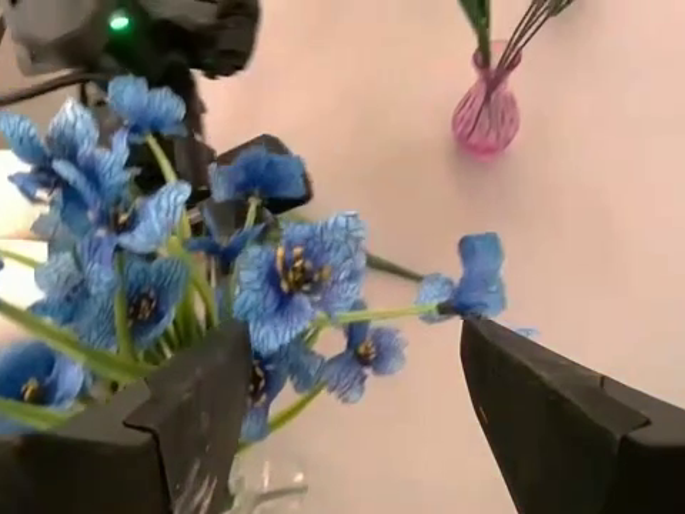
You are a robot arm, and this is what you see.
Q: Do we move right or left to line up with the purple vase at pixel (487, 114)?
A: My answer: right.
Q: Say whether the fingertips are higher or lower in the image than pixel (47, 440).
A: The fingertips are higher in the image.
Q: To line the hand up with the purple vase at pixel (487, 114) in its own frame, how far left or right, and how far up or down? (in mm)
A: Move the gripper 147mm right and 33mm up.
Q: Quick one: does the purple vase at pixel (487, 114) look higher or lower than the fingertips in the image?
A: In the image, the purple vase at pixel (487, 114) appears higher than the fingertips.
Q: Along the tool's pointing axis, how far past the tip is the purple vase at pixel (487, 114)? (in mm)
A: About 347mm along the axis.
